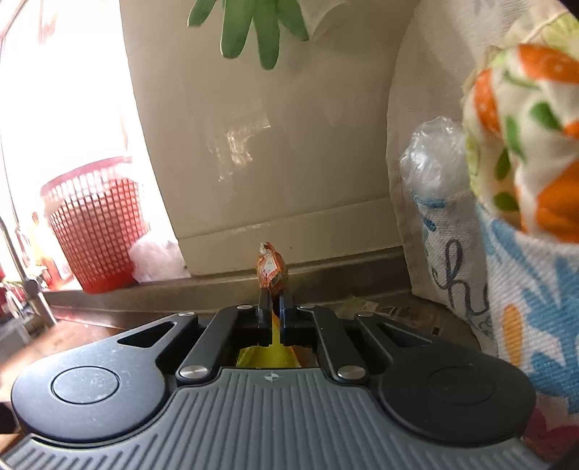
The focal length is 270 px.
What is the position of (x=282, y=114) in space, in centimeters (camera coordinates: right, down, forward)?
(0.4, -13.4, 27.2)

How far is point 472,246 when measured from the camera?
0.369 ft

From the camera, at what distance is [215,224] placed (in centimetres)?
34.1

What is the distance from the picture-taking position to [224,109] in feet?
0.928

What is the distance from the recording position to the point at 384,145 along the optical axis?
258 mm

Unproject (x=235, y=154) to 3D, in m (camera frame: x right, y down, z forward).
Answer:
(-0.051, -0.096, 0.301)

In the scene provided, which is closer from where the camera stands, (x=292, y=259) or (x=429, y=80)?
(x=429, y=80)

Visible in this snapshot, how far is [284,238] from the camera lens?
32.6cm

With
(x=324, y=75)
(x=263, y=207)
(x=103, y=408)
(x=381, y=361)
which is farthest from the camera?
(x=263, y=207)

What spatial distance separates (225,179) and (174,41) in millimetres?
206

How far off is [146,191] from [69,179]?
0.488 feet

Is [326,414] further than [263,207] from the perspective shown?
No

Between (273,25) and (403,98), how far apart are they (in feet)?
0.434

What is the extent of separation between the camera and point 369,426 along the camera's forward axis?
41 millimetres

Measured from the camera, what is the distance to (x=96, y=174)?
33.0 cm

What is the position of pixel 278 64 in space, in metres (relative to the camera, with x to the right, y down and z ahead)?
(0.000, -0.188, 0.248)

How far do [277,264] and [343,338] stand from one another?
0.071m

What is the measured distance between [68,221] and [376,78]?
469 millimetres

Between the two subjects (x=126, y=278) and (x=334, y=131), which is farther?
(x=126, y=278)

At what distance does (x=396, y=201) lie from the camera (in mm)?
224

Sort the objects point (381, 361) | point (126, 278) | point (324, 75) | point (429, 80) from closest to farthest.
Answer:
point (381, 361) → point (429, 80) → point (324, 75) → point (126, 278)

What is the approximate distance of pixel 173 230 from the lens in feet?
1.178

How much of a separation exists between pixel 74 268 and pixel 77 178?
167 mm
